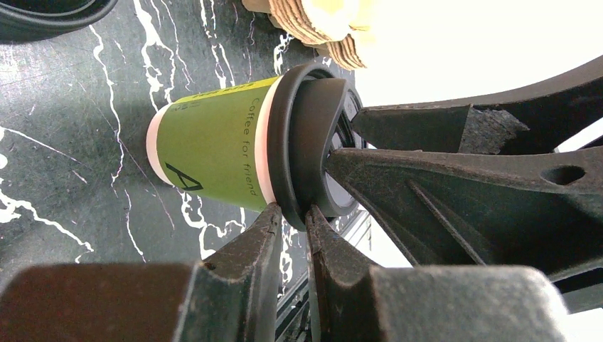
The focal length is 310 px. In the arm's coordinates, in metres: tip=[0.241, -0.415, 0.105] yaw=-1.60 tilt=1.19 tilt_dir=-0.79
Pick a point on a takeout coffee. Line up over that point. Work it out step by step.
Takeout coffee: at (214, 152)
Where the gripper would land: (291, 210)
Gap right in the image ≈ -0.017 m
Gap up in the image ≈ 0.028 m
Image right, in the arm's axes = (cos(yaw), sin(yaw)) = (cos(-1.60), sin(-1.60)) = (-0.029, -1.000)
Image up, in the arm's axes = (-sin(yaw), cos(yaw)) = (1.000, -0.029)
Move = gap right * image right + gap up * image up = -0.017 * (-0.029, -1.000) + 0.028 * (1.000, -0.029) = (0.028, 0.016) m
Target = tip + move = (0.241, -0.415) + (0.028, 0.016) = (0.269, -0.399) m
Distance to move = sqrt(0.028^2 + 0.016^2) = 0.032 m
Lined up to begin with (within 0.02 m)? 0.032 >= 0.02, so no
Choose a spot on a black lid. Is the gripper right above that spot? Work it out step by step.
Black lid: at (306, 136)
Where the gripper would land: (291, 210)
Gap right in the image ≈ -0.008 m (measured parallel to the ground, though from here the point appears right of the landing spot)
Gap up in the image ≈ 0.036 m
Image right, in the arm's axes = (cos(yaw), sin(yaw)) = (cos(-1.60), sin(-1.60)) = (-0.029, -1.000)
Image up, in the arm's axes = (-sin(yaw), cos(yaw)) = (1.000, -0.029)
Move = gap right * image right + gap up * image up = -0.008 * (-0.029, -1.000) + 0.036 * (1.000, -0.029) = (0.036, 0.007) m
Target = tip + move = (0.241, -0.415) + (0.036, 0.007) = (0.277, -0.408) m
Distance to move = sqrt(0.036^2 + 0.007^2) = 0.037 m
Lined up (within 0.02 m)? 0.037 >= 0.02, so no
